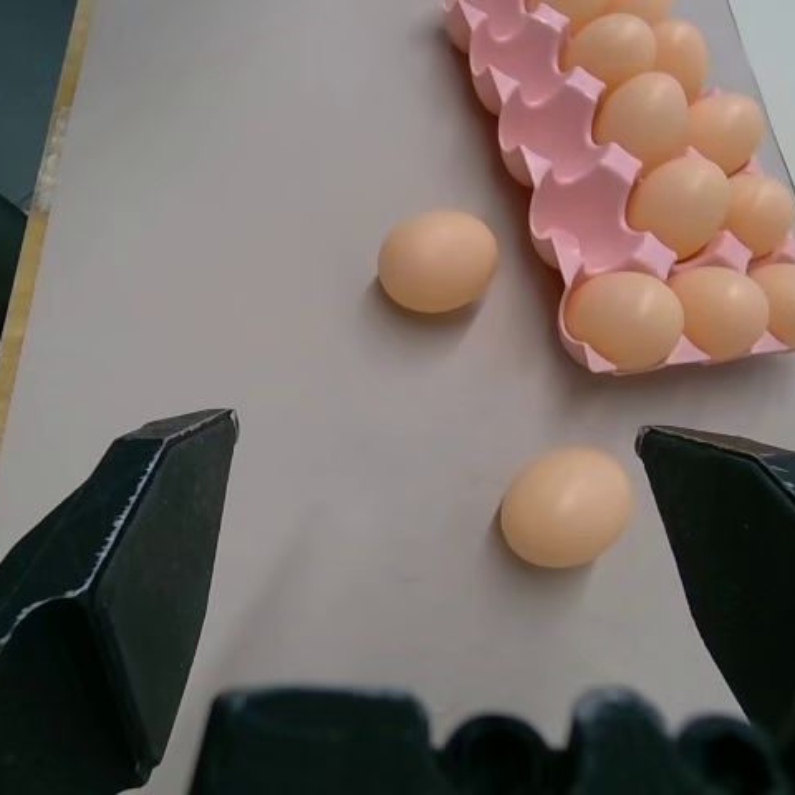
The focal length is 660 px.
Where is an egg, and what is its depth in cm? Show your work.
Pixel: (568, 504)
Edge pixels: (515, 551), (617, 463)
Size in the image = sqrt((617 - 515)^2 + (551 - 463)^2) = 135 px
Physical size ≈ 4.5 cm
Depth = focal length * physical size / size in the image = 660 * 4.5 / 135 = 22.0 cm
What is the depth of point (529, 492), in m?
0.210
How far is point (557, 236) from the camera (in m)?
0.277
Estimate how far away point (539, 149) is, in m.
0.294
